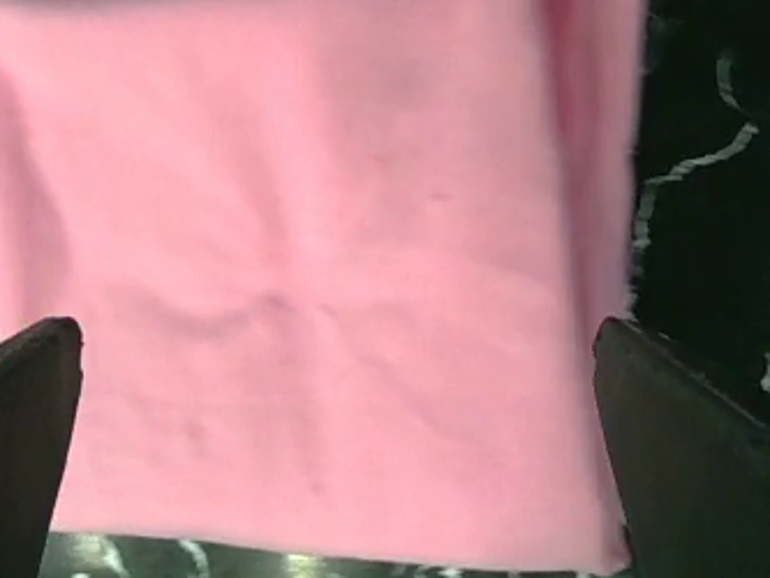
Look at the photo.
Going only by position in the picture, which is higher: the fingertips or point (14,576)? In the picture, the fingertips appear higher than point (14,576).
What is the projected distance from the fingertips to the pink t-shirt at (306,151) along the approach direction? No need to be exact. I'd say 11 cm.
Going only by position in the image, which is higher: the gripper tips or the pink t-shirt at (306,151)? In the image, the pink t-shirt at (306,151) appears higher than the gripper tips.
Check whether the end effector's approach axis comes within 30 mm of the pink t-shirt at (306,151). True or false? False
